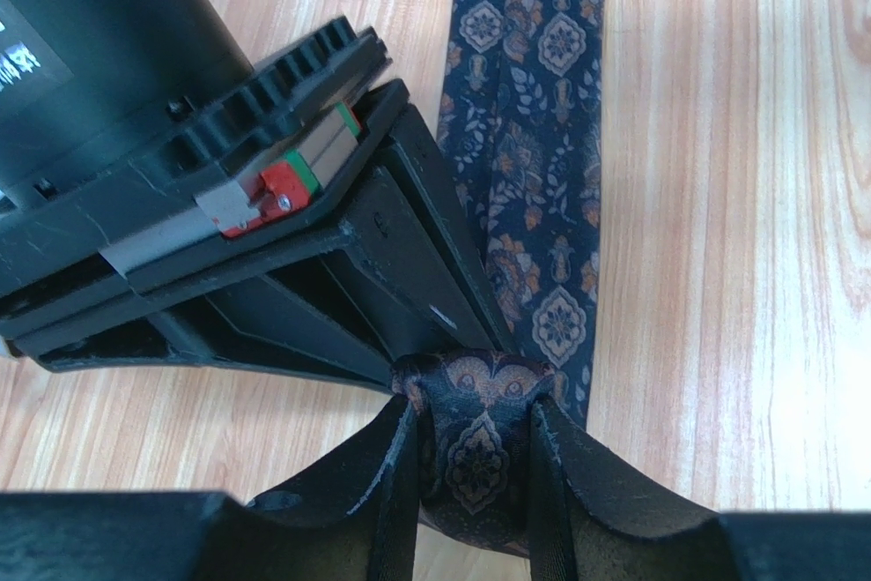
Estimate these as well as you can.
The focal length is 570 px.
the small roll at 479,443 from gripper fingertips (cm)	2
